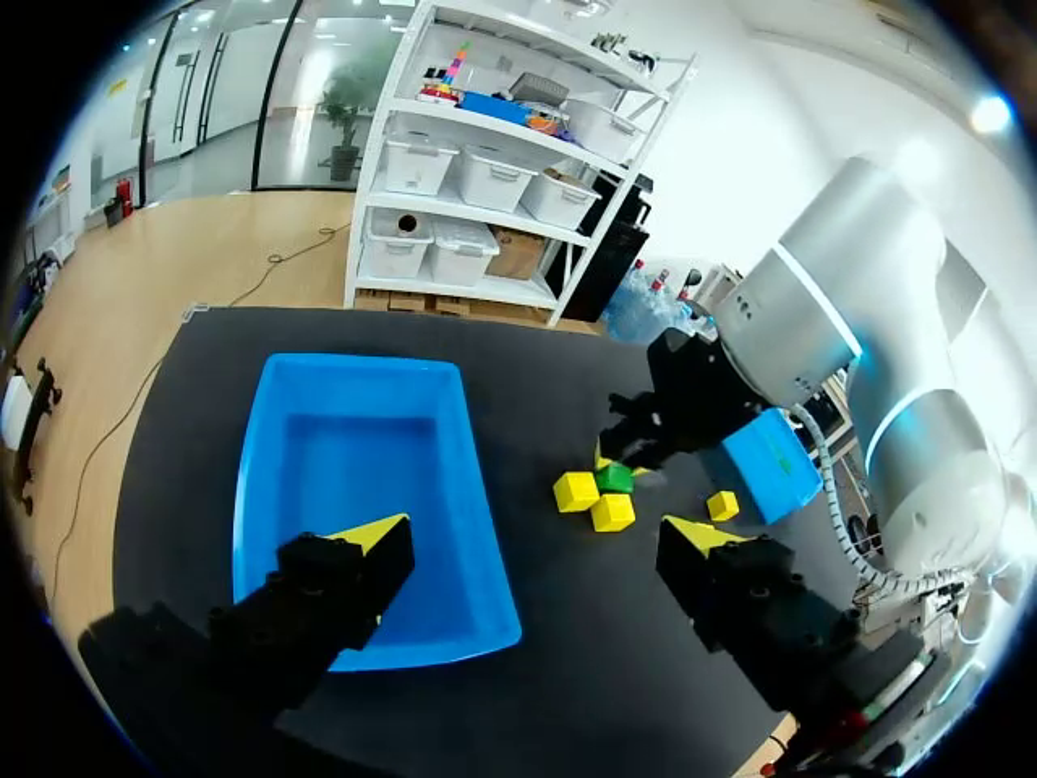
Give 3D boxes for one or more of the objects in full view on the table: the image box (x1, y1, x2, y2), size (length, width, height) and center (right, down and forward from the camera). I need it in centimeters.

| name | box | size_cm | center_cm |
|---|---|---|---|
| yellow cube | [591, 493, 635, 532] | [3.6, 3.0, 3.0] | [9.1, 12.7, 31.6] |
| yellow cube | [553, 472, 600, 512] | [3.5, 3.3, 2.8] | [5.3, 10.3, 32.1] |

